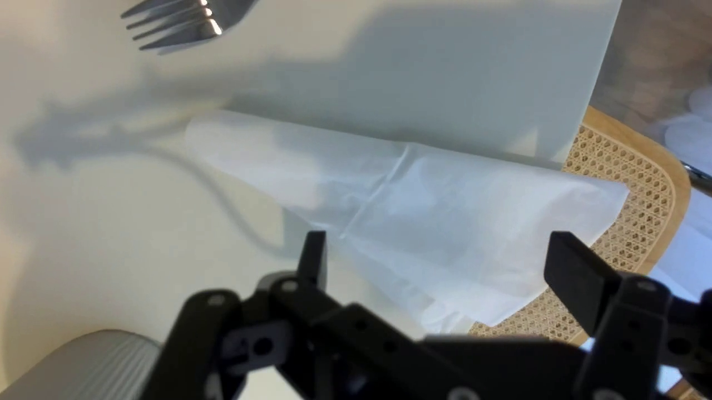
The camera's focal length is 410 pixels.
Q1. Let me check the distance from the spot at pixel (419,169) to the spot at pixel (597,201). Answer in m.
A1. Just about 0.096 m.

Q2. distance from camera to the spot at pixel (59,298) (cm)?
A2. It's roughly 26.8 cm from the lens.

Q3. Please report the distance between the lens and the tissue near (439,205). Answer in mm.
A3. Roughly 223 mm.

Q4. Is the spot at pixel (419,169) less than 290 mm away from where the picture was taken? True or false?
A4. True.

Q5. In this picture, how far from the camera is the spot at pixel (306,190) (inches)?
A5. Close to 8.6 in.

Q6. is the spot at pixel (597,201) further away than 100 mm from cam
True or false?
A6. True.

